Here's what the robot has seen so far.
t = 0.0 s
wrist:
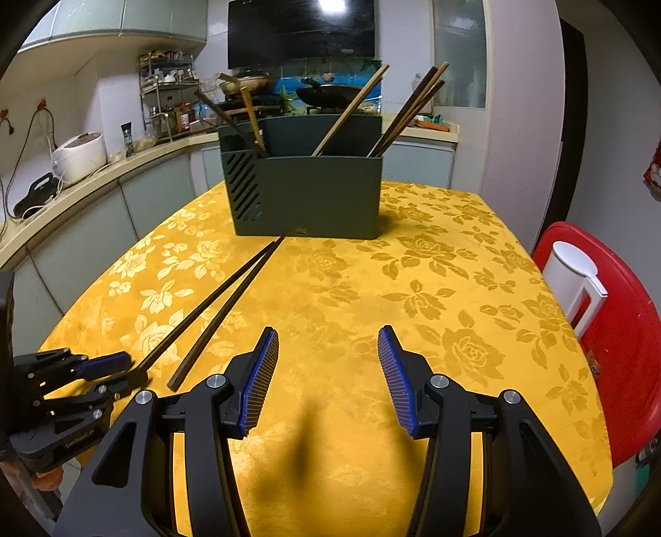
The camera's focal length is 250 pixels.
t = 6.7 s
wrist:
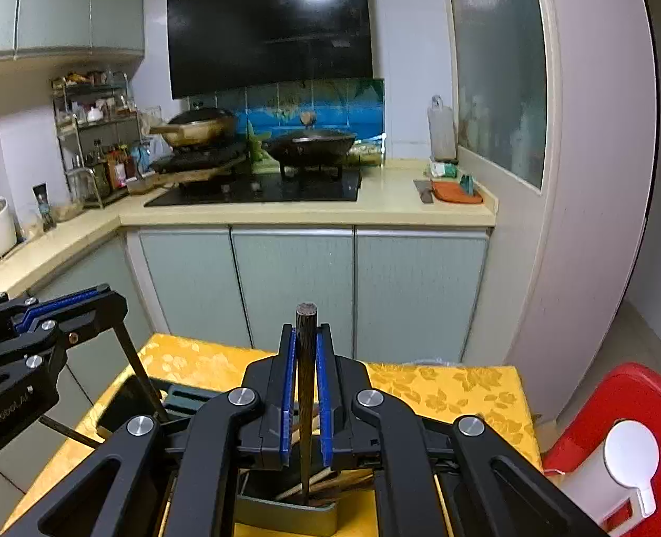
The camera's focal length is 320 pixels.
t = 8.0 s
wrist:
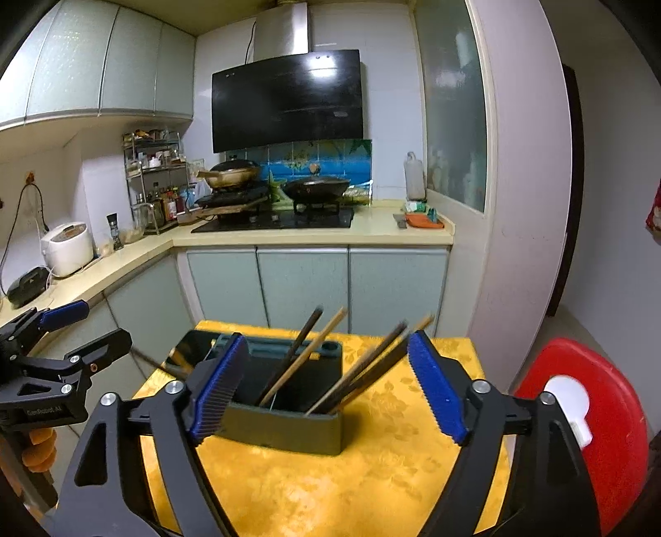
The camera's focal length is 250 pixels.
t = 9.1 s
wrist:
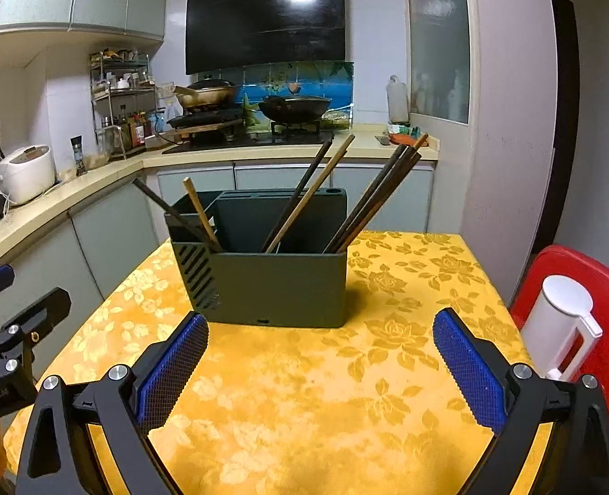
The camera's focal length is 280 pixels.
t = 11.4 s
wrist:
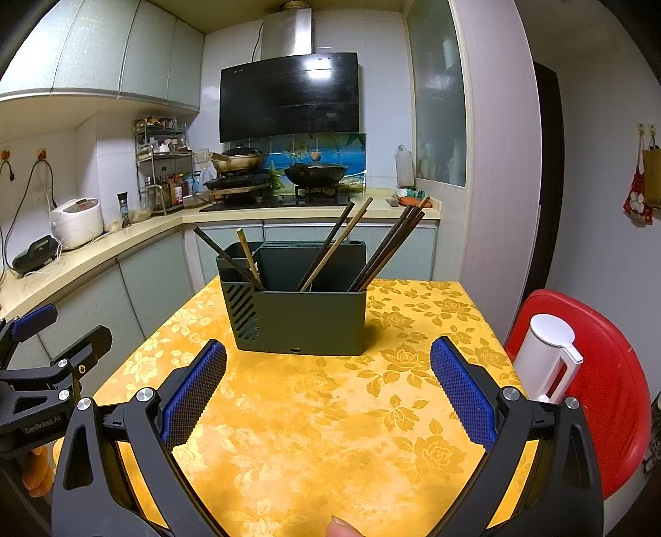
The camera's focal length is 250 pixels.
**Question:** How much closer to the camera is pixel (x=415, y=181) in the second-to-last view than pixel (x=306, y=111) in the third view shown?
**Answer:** 5.9 in

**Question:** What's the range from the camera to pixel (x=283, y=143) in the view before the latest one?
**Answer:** 40.2 in

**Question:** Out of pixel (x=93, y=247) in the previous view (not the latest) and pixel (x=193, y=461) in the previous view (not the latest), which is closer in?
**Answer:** Pixel (x=193, y=461) in the previous view (not the latest)

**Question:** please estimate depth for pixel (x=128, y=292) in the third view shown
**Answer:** 29.7 in

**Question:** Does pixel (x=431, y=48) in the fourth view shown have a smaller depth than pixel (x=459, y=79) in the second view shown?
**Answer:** Yes

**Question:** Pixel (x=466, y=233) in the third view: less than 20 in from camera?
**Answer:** No

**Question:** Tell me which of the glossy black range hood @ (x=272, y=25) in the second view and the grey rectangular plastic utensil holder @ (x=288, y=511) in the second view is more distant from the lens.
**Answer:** The glossy black range hood

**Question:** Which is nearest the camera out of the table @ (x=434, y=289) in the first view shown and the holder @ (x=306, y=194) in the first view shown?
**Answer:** The table

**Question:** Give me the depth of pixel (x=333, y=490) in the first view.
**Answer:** 4.4 in

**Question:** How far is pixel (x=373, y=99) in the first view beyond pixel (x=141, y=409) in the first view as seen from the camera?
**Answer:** 45.4 in

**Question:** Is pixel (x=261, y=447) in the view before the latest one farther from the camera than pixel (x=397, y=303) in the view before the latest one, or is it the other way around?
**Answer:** Pixel (x=397, y=303) in the view before the latest one

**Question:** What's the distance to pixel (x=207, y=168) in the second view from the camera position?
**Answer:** 38.3 in

